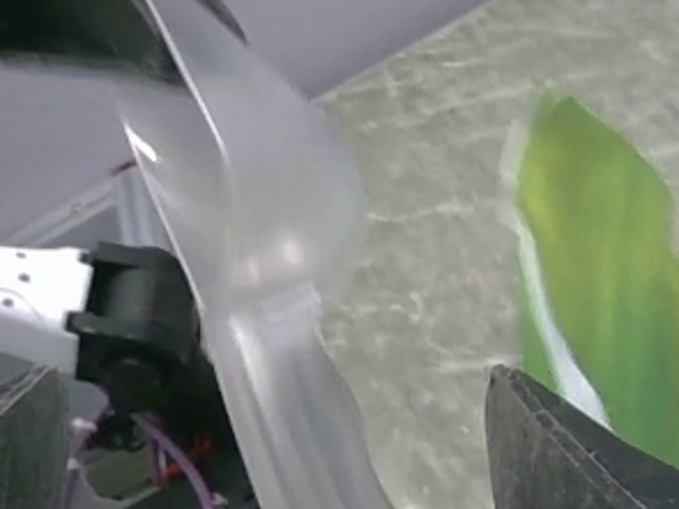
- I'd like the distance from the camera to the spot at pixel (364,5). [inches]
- around 31.3 in
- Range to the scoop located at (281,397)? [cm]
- around 17.8 cm
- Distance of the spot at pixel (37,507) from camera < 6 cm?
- no
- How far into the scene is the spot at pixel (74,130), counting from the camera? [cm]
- around 80.8 cm
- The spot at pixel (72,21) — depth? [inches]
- around 9.9 in
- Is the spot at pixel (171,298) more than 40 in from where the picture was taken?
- no
